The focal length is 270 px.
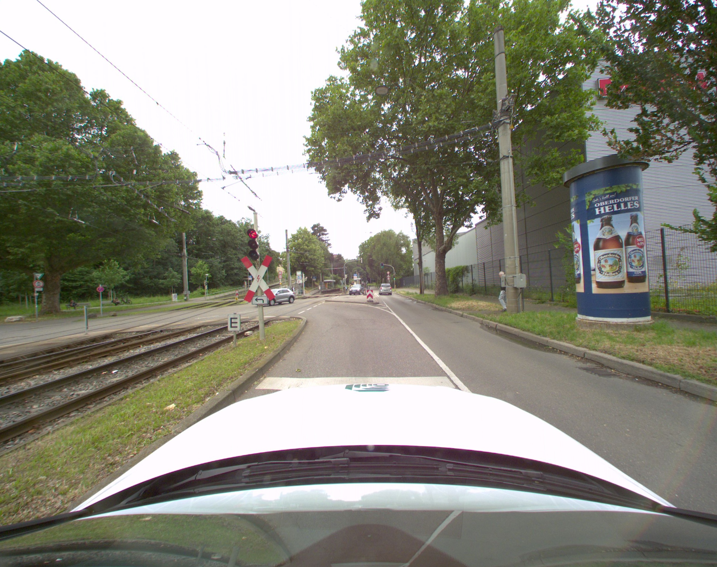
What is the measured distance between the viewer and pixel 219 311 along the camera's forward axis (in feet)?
69.5

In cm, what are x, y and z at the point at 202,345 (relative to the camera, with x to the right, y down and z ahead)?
(-495, 195, 828)

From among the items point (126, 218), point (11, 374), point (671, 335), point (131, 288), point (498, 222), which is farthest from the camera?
point (131, 288)

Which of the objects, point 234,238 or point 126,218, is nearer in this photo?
point 126,218

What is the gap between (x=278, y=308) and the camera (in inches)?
808

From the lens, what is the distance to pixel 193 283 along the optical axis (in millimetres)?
52039

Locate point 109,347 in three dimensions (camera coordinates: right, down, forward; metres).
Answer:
(-8.62, 2.19, 9.10)

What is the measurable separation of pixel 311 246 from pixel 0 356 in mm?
52965

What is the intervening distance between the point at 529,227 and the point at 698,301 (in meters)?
12.3

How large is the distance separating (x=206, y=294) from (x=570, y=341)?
56385mm

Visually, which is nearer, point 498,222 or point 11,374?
point 11,374

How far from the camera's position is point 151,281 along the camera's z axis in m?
50.0

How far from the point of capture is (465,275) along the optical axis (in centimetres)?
2479

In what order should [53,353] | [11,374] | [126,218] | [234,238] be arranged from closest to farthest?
1. [11,374]
2. [53,353]
3. [126,218]
4. [234,238]

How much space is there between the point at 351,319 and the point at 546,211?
15.1m

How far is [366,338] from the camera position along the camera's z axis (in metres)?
7.73

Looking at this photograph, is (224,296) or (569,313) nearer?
(569,313)

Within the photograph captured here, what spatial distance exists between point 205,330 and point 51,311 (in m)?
25.9

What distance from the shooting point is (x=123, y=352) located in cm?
826

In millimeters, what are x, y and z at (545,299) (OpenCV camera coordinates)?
(9255, 887, 13622)

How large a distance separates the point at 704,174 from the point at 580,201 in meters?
3.15

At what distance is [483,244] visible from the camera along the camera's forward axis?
89.3ft

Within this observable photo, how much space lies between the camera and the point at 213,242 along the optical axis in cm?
5989
